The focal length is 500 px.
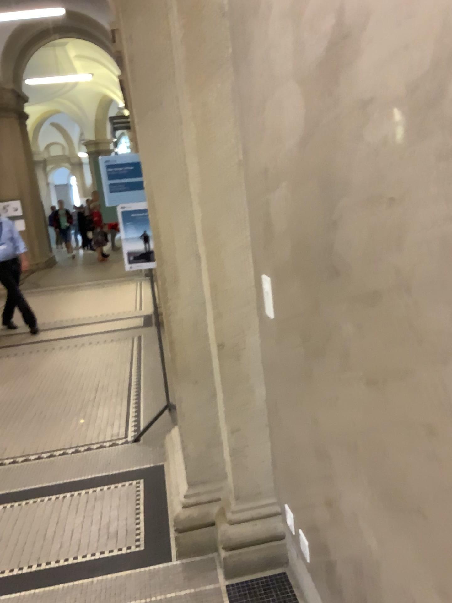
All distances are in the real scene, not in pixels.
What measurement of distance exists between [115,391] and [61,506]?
61.1 inches

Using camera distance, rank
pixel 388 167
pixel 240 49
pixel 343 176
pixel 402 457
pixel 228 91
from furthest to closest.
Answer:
pixel 228 91 → pixel 240 49 → pixel 343 176 → pixel 402 457 → pixel 388 167

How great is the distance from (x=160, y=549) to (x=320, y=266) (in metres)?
1.70

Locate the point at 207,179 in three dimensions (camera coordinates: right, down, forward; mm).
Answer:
(-72, -437, 1830)

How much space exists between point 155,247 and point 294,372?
0.78 m

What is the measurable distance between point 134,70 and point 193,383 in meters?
1.25

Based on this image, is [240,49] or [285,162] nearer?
[285,162]

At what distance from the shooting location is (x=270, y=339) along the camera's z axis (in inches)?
70.6

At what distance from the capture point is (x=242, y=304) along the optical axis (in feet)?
6.35

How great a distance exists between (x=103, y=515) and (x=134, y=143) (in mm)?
1818

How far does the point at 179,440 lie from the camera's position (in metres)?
2.23

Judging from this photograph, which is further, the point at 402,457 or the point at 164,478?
the point at 164,478

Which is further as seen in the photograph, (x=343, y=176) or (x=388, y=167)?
(x=343, y=176)

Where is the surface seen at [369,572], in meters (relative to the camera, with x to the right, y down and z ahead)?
(0.32, 0.62, 1.14)

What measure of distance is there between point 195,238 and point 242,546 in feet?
4.18

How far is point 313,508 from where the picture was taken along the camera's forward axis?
156cm

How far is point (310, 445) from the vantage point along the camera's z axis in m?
1.49

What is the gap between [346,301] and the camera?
106 centimetres

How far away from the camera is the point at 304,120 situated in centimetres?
114

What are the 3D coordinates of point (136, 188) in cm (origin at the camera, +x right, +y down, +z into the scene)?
(-56, -69, 315)

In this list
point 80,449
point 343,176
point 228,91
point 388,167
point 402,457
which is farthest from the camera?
point 80,449

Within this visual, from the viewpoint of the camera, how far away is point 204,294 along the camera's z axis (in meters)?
2.00

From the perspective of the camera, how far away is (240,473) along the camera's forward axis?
2.08 m
